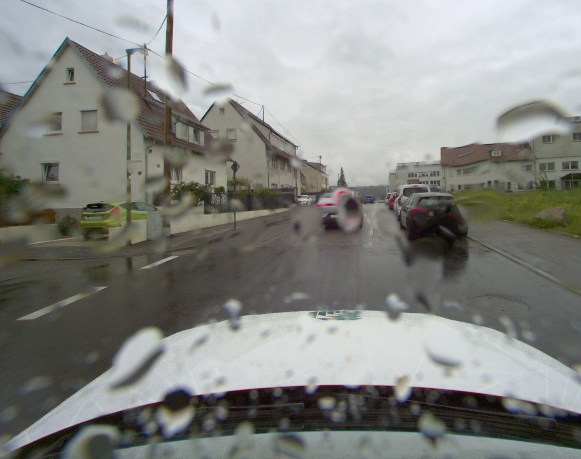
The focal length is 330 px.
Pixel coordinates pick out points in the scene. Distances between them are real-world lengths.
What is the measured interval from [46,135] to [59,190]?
3057mm

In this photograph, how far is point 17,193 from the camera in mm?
19017

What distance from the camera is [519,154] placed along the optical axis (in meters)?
54.2

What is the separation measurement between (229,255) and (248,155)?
2785cm

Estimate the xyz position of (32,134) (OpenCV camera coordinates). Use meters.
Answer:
(-13.90, -5.22, 19.09)

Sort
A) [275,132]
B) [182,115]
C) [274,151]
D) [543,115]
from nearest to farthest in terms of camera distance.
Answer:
[182,115] < [274,151] < [275,132] < [543,115]

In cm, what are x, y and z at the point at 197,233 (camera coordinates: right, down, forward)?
(-358, 10, 1349)

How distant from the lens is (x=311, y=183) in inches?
2694

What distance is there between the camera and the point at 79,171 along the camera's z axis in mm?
18485

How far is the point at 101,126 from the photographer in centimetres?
1793

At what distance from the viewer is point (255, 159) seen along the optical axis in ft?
114

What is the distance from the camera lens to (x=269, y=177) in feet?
117

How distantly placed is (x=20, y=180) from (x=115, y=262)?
39.9ft

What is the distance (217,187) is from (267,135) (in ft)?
43.8

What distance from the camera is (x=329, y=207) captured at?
12662 mm

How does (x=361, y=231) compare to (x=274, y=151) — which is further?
(x=274, y=151)

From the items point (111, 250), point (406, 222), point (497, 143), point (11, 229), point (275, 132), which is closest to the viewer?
point (406, 222)

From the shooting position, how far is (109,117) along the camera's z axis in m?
17.8

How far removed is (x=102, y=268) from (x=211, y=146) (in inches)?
560

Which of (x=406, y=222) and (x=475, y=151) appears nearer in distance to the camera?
(x=406, y=222)

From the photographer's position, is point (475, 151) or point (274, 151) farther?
point (475, 151)

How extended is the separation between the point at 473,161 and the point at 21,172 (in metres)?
62.4

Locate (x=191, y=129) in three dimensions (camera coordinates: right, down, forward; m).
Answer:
(-6.54, -6.69, 22.11)
